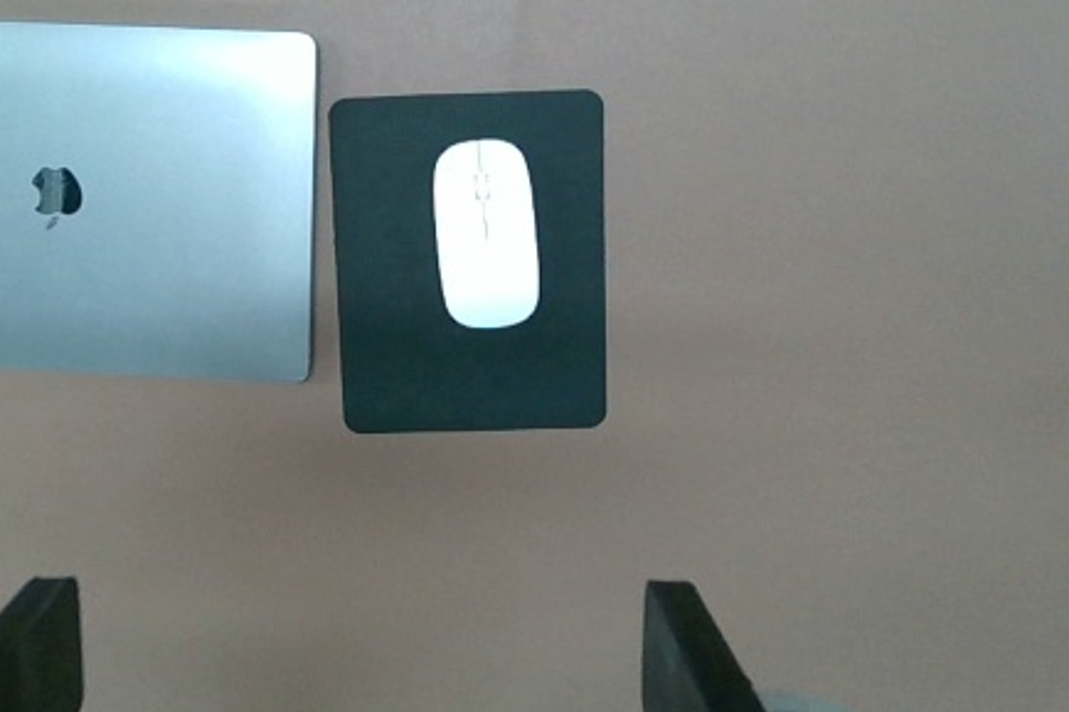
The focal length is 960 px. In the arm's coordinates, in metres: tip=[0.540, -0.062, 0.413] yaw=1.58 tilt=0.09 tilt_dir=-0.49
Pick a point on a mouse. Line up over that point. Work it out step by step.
Mouse: at (484, 213)
Where the gripper would land: (437, 230)
Gap right in the image ≈ 0.029 m
Gap up in the image ≈ 0.010 m
Image right, in the arm's axes = (cos(yaw), sin(yaw)) = (cos(1.58), sin(1.58)) = (-0.009, 1.000)
Image up, in the arm's axes = (-sin(yaw), cos(yaw)) = (-1.000, -0.009)
Move = gap right × image right + gap up × image up = 0.029 × (-0.009, 1.000) + 0.010 × (-1.000, -0.009) = (-0.010, 0.029) m
Target = tip + move = (0.540, -0.062) + (-0.010, 0.029) = (0.530, -0.033) m
Length of the move = √((-0.010)² + 0.029²) = 0.031 m
Lined up before the move (within 0.02 m)? 0.031 ≥ 0.02, so no
